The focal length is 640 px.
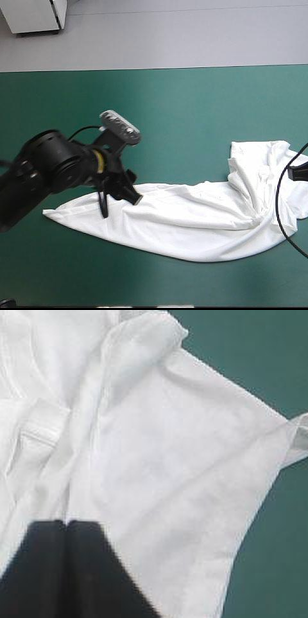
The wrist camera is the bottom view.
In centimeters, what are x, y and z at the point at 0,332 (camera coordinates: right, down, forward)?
(-10.5, -9.1, 42.6)

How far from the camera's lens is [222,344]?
1.513ft

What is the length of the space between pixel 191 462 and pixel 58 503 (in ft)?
0.304

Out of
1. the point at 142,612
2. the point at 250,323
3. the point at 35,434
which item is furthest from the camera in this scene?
the point at 250,323

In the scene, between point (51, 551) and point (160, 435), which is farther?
point (160, 435)

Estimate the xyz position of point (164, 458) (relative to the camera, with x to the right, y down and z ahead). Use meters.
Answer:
(0.007, -0.003, 0.426)

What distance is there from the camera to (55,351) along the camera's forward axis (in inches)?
16.96

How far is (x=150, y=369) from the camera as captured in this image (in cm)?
44.0

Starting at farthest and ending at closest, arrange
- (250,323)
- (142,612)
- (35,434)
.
(250,323)
(35,434)
(142,612)

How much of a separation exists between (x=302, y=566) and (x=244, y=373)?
0.132 meters

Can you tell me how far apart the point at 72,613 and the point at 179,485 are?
328 millimetres

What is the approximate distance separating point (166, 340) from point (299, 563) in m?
0.165

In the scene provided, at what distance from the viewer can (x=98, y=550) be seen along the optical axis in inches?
4.18

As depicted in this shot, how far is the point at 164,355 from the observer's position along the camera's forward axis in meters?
0.438

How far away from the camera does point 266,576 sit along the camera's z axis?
1.373 ft

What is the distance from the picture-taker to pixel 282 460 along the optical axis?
42.5 cm

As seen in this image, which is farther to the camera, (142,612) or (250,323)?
(250,323)

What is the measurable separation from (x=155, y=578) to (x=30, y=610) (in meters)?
0.318

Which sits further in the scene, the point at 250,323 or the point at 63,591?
the point at 250,323

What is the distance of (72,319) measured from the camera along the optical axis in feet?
1.442

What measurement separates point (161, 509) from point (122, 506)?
24mm

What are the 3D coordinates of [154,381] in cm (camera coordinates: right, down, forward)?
(0.0, -5.7, 44.1)

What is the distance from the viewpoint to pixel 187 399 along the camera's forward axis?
1.451ft
